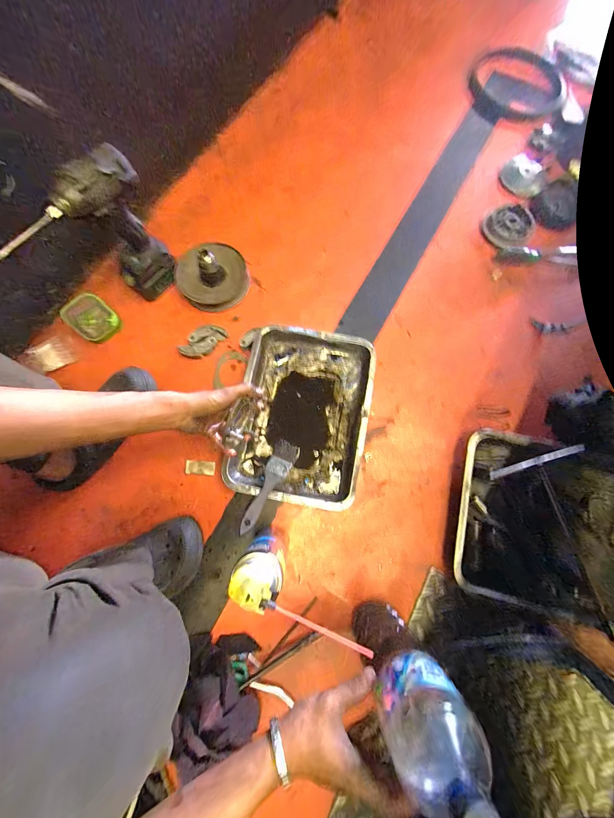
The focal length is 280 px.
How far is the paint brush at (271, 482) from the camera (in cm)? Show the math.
Edges: (289, 442), (242, 535)
True size across the line of sight ≈ 19.2 cm
Size in the image = sqrt((289 - 242)^2 + (535 - 442)^2) = 104 px
Depth = focal length * true size / size in the image = 280 * 19.2 / 104 = 51.7 cm
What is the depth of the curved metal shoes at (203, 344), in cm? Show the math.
Edges: (185, 358), (219, 326)
True size across the line of sight ≈ 10.3 cm
Size in the image = sqrt((219 - 185)^2 + (358 - 326)^2) = 47 px
Depth = focal length * true size / size in the image = 280 * 10.3 / 47 = 61.4 cm
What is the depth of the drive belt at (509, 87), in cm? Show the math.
Edges: (467, 84), (565, 84)
True size across the line of sight ≈ 30.0 cm
Size in the image = 565 - 467 = 98 px
Depth = focal length * true size / size in the image = 280 * 30.0 / 98 = 85.7 cm
